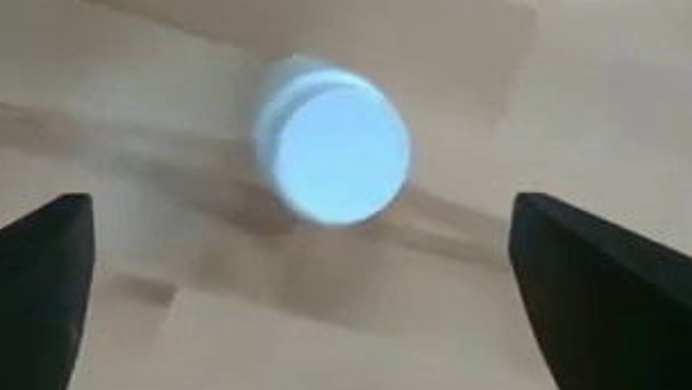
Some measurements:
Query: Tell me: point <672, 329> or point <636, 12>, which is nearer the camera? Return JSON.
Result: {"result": "point <672, 329>"}
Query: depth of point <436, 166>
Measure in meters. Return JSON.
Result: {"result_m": 0.274}
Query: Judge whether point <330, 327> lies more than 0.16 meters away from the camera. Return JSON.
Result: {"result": true}
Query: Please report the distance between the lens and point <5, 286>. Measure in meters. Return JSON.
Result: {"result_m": 0.074}
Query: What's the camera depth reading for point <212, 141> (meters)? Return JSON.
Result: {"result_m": 0.253}
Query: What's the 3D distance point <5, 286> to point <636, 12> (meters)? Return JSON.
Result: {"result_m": 0.257}
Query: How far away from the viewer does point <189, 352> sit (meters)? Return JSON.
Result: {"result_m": 0.272}
